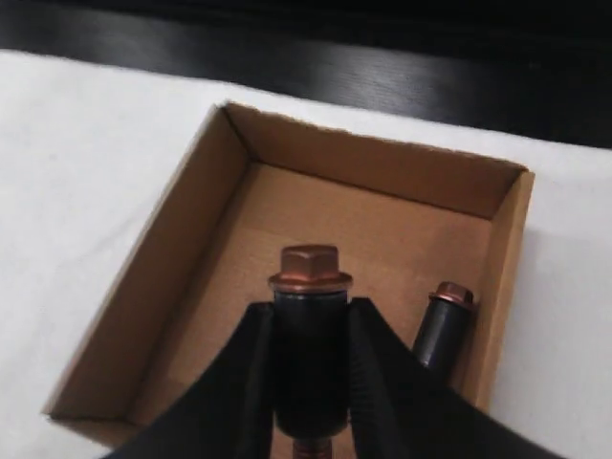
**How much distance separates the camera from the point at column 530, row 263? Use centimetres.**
around 21.3 cm

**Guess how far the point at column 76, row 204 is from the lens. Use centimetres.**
around 26.1 cm

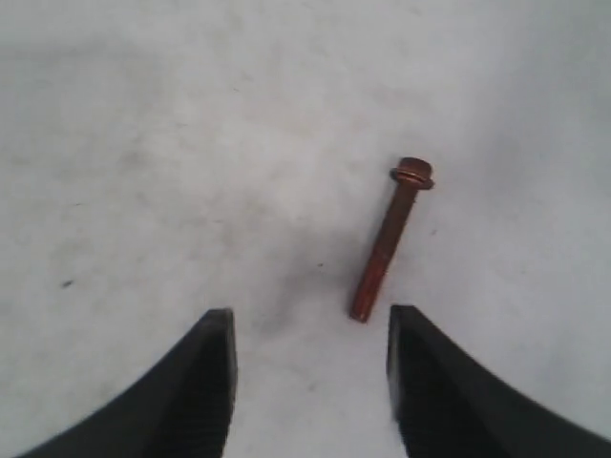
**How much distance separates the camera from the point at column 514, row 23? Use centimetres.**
around 21.2 cm

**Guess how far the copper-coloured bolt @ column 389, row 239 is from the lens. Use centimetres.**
around 18.6 cm

